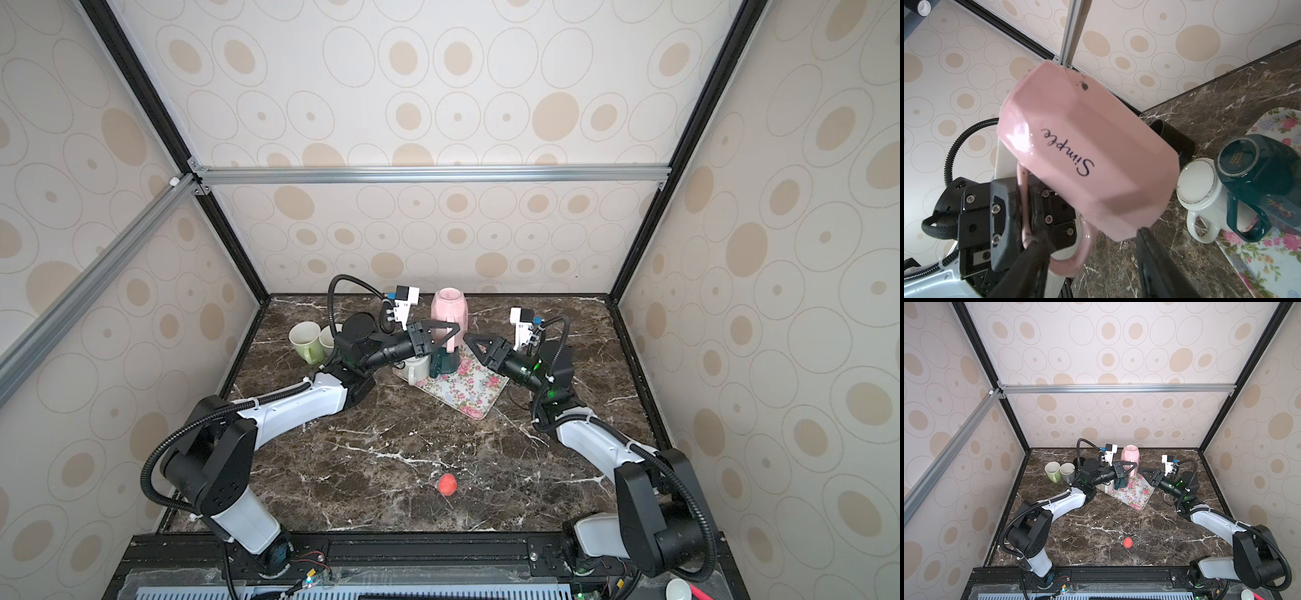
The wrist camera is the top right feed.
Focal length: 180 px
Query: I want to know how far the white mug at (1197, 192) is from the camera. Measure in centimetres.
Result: 27.2 centimeters
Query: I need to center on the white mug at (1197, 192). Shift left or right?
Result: right
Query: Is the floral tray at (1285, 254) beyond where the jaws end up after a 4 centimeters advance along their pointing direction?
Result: yes
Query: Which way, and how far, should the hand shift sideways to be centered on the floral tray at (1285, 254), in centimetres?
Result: 23.3 centimeters right
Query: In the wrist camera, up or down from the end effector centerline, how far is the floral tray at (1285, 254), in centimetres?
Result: 13.3 centimeters down
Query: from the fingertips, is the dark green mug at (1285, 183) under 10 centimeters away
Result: no
